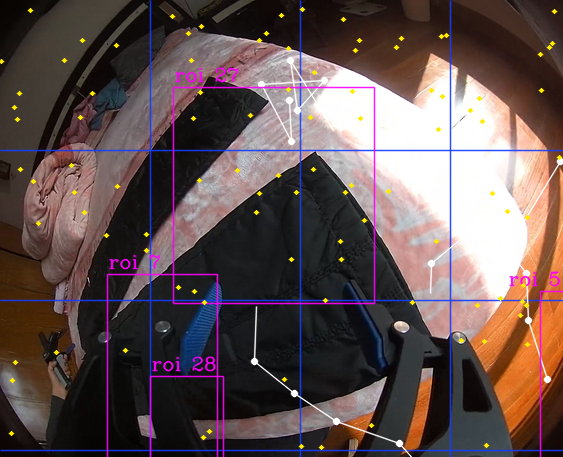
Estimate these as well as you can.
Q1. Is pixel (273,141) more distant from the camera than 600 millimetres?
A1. no

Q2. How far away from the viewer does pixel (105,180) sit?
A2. 575 millimetres

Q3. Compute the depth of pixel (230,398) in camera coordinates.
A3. 166 millimetres

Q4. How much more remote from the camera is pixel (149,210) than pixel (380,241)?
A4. 152 millimetres

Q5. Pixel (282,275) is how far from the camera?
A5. 178 millimetres

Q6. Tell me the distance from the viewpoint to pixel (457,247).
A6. 135 millimetres

